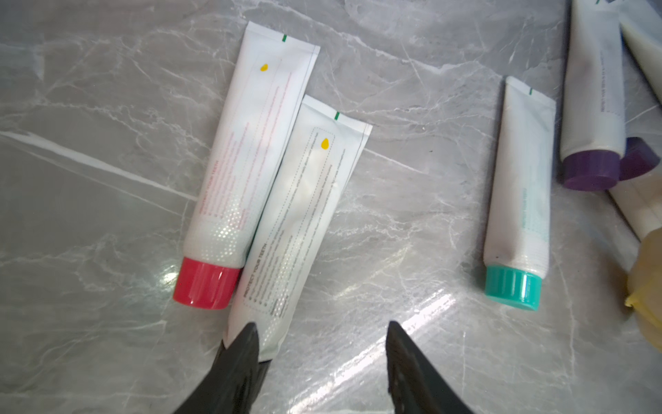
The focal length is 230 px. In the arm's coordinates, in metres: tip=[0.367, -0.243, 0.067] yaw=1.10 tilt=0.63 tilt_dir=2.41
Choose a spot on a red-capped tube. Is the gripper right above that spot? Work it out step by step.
Red-capped tube: at (250, 150)
Where the gripper would land: (311, 301)
Error right in the image ≈ -0.037 m
Error up in the image ≈ 0.083 m
Image right, in the arm's axes = (cos(yaw), sin(yaw)) = (cos(1.10), sin(1.10)) = (0.454, 0.891)
Image up, in the arm's axes = (-sin(yaw), cos(yaw)) = (-0.891, 0.454)
Move = error right × image right + error up × image up = -0.037 × (0.454, 0.891) + 0.083 × (-0.891, 0.454) = (-0.091, 0.005) m
Goal = tip + move = (0.367, -0.243) + (-0.091, 0.005) = (0.276, -0.238) m
Distance to move = √((-0.091)² + 0.005²) = 0.091 m
Lined up (within 0.02 m)? 0.091 ≥ 0.02, so no
